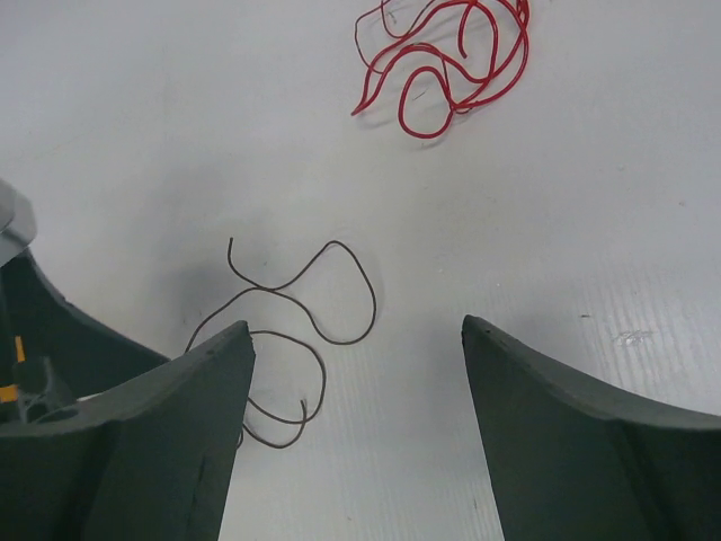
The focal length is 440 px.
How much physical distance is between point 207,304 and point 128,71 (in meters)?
0.257

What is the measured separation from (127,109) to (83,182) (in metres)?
0.083

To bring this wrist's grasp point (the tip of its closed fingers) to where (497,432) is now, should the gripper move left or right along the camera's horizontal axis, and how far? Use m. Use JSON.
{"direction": "right", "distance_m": 0.037}

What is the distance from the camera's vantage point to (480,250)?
263 mm

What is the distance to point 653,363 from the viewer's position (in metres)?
0.221

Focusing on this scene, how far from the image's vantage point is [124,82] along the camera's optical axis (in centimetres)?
42.1

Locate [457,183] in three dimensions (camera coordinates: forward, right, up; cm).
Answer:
(27.5, 6.0, 5.9)

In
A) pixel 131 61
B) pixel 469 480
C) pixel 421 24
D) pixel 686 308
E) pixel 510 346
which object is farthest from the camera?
pixel 131 61

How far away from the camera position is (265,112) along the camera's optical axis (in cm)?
34.5

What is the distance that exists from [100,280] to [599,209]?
39.9 centimetres

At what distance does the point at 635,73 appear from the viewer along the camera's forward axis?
243 mm

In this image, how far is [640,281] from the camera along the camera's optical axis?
0.228 metres

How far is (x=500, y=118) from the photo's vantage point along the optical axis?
0.885 feet

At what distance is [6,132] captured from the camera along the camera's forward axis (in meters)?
0.492

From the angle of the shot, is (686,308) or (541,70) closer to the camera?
(686,308)

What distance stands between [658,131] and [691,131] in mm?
15

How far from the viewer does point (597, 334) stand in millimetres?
233

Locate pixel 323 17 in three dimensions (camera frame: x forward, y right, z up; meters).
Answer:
(0.336, -0.029, 0.200)

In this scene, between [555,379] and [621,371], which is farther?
[621,371]

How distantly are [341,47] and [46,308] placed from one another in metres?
0.259

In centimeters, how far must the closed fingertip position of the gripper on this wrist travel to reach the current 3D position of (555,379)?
7.2

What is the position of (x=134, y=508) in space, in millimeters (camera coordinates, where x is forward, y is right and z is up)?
(72, -37, -38)

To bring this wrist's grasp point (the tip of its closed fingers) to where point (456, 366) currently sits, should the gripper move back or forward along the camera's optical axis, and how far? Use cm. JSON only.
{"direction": "forward", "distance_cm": 11.0}

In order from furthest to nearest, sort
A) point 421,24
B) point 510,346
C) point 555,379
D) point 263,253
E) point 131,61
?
point 131,61, point 263,253, point 421,24, point 510,346, point 555,379

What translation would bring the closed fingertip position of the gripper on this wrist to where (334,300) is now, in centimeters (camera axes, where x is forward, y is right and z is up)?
(14.8, -1.7, 0.2)

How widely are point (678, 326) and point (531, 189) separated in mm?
104
